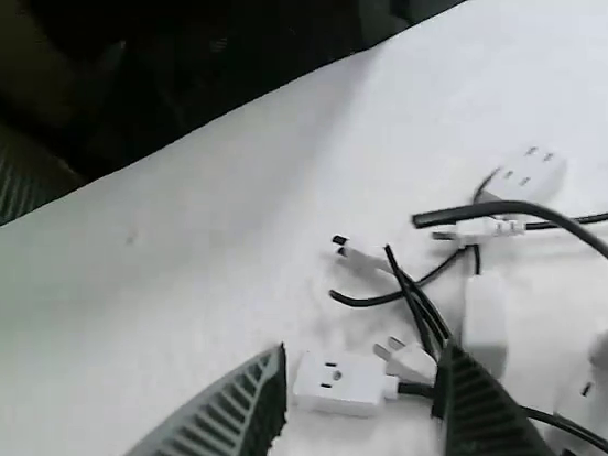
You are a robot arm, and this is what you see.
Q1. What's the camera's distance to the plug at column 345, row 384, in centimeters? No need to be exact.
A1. It's roughly 26 cm from the lens.

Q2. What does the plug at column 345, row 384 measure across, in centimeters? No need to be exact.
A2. The plug at column 345, row 384: about 3 cm.

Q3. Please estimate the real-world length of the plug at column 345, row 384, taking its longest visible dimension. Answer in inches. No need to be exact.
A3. Best guess, 2 in.

